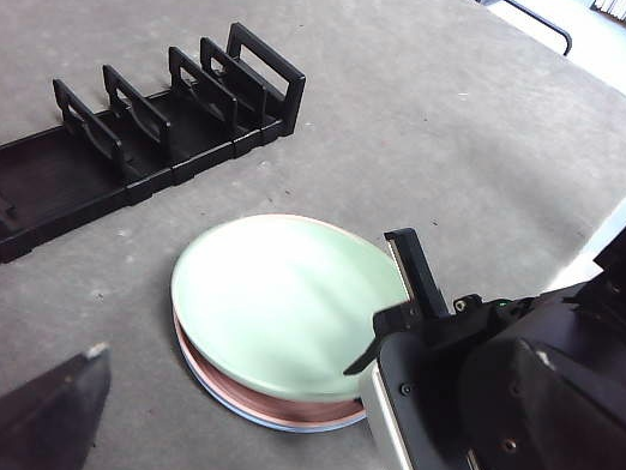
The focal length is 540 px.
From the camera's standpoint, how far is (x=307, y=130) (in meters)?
0.663

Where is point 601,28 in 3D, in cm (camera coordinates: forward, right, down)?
(318.1, 168.7, -121.2)

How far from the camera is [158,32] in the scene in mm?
726

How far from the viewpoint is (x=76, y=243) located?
19.15 inches

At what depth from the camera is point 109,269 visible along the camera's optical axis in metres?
0.477

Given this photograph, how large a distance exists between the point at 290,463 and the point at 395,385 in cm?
21.5

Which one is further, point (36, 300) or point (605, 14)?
point (605, 14)

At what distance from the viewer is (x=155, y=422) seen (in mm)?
402

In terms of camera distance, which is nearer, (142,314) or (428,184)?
(142,314)

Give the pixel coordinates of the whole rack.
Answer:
[126,137]

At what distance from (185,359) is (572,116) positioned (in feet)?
2.235

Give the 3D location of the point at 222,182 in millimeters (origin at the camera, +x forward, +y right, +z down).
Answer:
(574, -96, -55)

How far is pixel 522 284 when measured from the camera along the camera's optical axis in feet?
1.880

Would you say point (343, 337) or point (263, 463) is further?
point (343, 337)

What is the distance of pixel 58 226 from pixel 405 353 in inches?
14.37

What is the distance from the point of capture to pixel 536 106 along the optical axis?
817 mm

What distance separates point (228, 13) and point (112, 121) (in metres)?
0.311

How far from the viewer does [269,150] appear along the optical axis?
62.4 centimetres
